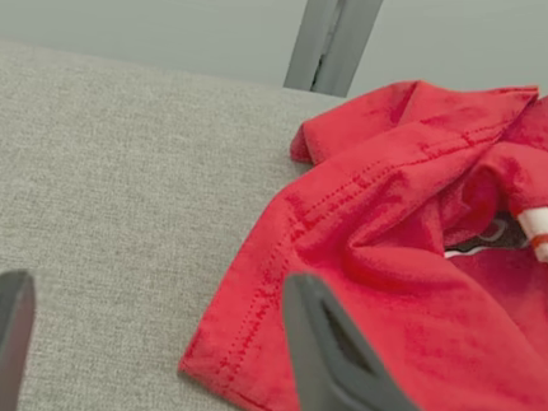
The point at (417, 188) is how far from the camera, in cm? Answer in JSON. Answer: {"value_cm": 23.9}
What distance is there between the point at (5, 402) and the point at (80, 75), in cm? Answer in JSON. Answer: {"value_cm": 31.1}
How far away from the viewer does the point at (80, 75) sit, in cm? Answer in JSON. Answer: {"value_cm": 36.2}
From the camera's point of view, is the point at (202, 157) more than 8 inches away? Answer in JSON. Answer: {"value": true}
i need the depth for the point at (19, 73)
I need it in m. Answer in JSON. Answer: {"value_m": 0.344}
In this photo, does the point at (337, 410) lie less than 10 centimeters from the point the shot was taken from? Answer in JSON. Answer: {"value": true}
